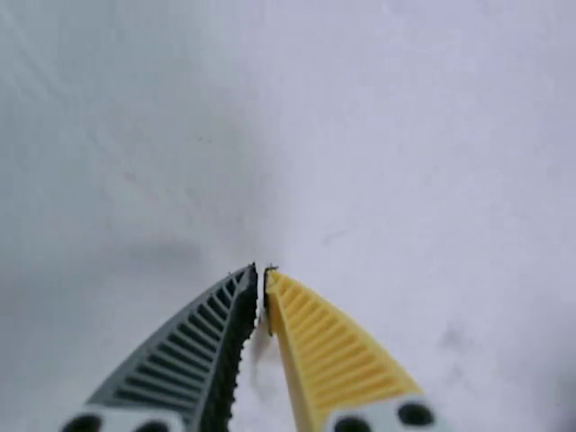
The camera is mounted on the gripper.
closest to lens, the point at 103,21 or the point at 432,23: The point at 103,21
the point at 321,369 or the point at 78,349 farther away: The point at 78,349
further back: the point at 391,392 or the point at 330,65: The point at 330,65
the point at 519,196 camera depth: 6.6 inches
